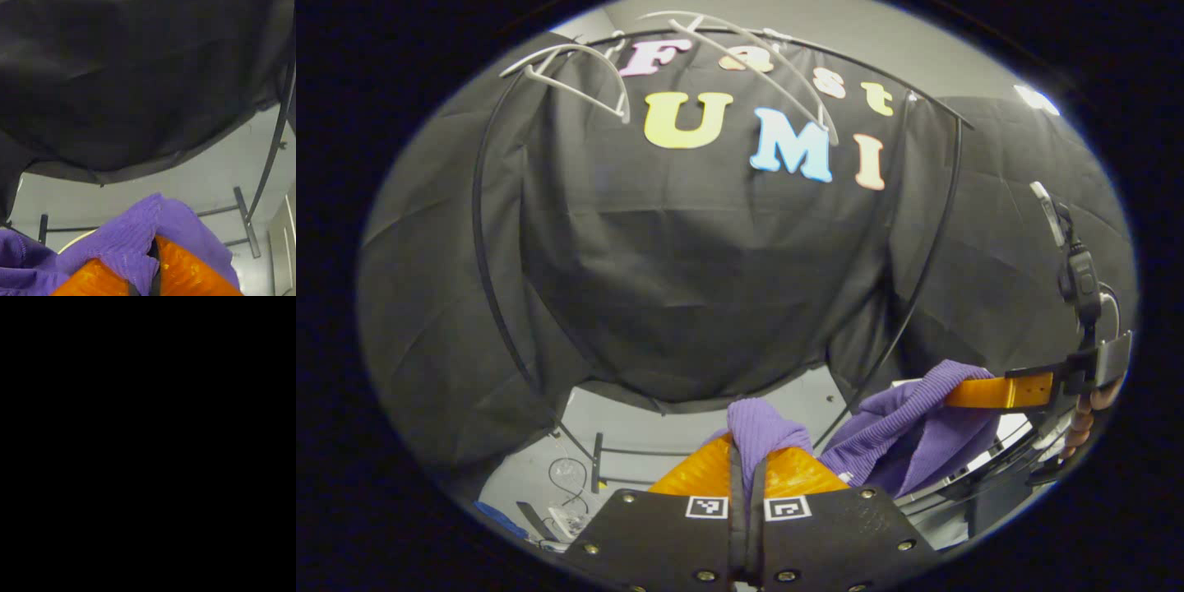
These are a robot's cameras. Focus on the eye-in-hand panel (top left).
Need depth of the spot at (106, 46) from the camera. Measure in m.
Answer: 0.805
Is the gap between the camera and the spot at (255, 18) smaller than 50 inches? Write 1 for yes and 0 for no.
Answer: 1
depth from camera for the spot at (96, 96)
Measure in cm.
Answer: 90.6
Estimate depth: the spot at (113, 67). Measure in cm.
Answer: 85.2
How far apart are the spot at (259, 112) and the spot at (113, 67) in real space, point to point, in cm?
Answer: 59.8
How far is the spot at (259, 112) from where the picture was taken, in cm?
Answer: 102.0
